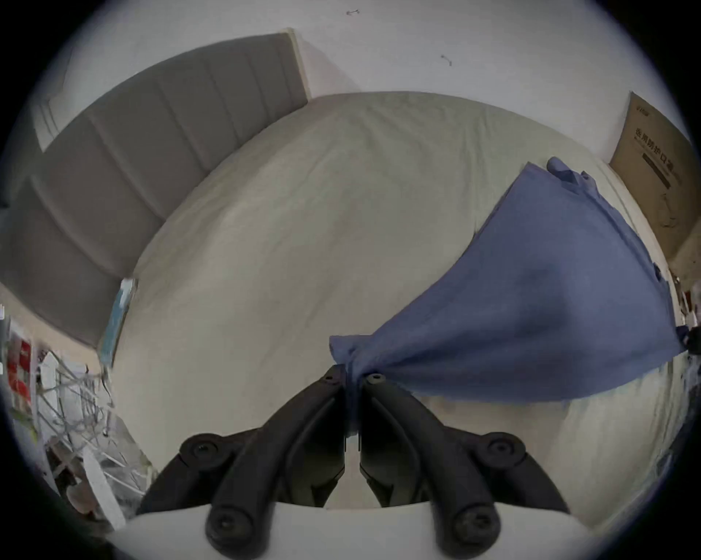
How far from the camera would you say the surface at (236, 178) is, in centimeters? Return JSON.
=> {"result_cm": 33.0}
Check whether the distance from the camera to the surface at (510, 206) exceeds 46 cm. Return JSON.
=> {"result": false}
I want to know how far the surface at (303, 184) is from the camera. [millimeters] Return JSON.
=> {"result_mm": 270}
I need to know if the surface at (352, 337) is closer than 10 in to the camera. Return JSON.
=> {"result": true}
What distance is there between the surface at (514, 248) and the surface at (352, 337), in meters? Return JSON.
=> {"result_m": 0.187}
